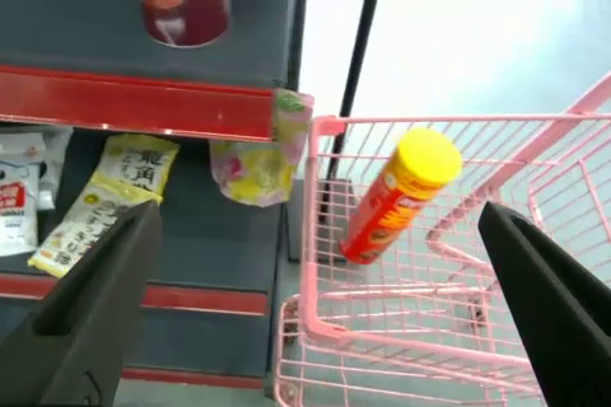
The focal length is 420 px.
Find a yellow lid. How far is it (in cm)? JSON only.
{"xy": [430, 158], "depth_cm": 43.0}
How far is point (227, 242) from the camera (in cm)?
70.0
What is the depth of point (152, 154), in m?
0.76
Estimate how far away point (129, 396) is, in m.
1.05
